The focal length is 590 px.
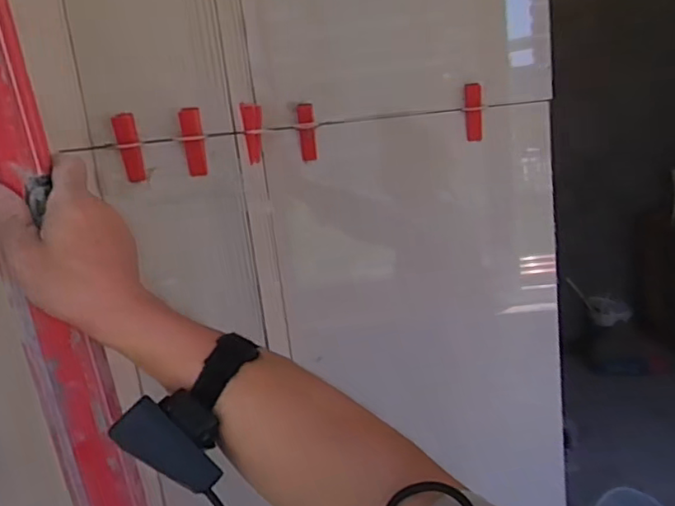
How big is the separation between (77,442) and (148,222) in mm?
298

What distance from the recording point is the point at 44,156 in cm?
41.8

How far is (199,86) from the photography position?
0.669 m

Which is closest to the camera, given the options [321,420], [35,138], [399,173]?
[321,420]

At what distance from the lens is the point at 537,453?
2.991 ft

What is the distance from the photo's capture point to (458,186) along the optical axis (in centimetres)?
165.0

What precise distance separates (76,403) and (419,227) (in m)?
1.379

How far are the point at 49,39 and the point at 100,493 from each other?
470 millimetres

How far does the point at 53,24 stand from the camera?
0.656 m

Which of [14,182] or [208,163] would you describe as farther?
[208,163]

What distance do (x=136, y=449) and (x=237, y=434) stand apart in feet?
0.199

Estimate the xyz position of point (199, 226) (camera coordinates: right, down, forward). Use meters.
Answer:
(-0.161, -0.031, 0.706)

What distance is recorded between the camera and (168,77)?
67.1 cm

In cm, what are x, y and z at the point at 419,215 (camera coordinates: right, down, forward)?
(24.2, -11.1, 174.7)

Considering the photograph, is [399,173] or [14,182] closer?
[14,182]

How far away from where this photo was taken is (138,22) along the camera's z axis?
66.0 cm

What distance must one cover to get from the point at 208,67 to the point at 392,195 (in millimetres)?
1142

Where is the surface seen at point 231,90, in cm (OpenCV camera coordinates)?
(-11.9, -18.3, 67.7)

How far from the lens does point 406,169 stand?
67.30 inches

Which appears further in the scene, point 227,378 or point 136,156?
point 136,156

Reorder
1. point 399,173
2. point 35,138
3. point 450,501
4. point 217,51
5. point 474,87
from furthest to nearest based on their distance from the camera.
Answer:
point 399,173
point 474,87
point 217,51
point 35,138
point 450,501

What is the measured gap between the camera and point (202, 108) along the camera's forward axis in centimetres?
67.4

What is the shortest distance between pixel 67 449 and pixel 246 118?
40.1cm
